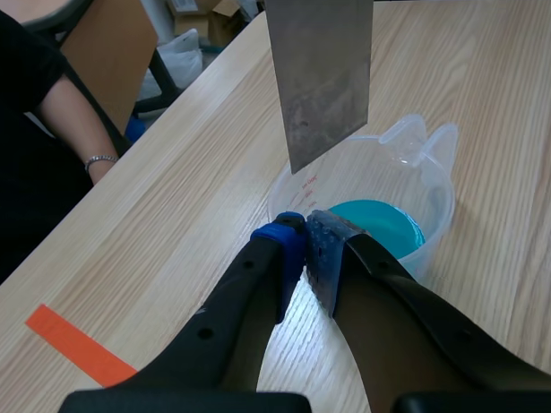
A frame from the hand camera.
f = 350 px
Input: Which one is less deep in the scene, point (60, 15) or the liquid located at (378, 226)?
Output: the liquid located at (378, 226)
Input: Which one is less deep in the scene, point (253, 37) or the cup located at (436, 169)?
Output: the cup located at (436, 169)
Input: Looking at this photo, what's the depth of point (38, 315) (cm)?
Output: 30.0 centimetres
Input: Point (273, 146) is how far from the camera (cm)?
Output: 35.7 centimetres
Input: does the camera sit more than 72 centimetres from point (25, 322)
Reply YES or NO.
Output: NO
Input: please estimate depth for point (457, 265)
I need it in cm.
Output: 23.6 centimetres
